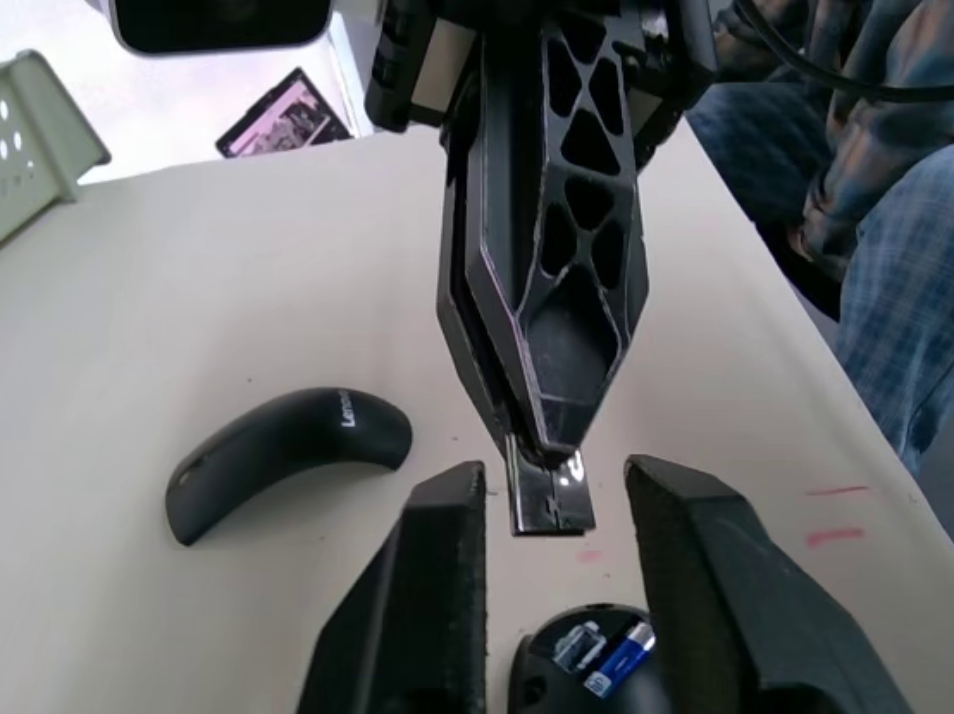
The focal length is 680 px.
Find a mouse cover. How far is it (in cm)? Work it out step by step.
Position in the image: (288, 455)
Edges: (166, 495), (400, 410)
Size in pixels = √((400 - 166)² + (495 - 410)²) = 249 px
Actual size ≈ 11.0 cm
Depth = focal length · actual size / size in pixels = 680 · 11.0 / 249 = 30.0 cm
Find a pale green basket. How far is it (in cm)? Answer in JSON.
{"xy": [2, 155], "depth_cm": 55.3}
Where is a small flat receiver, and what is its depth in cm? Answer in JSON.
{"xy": [548, 501], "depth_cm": 9.6}
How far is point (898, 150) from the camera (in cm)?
76.0
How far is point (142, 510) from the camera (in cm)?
30.8
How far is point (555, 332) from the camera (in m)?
0.100
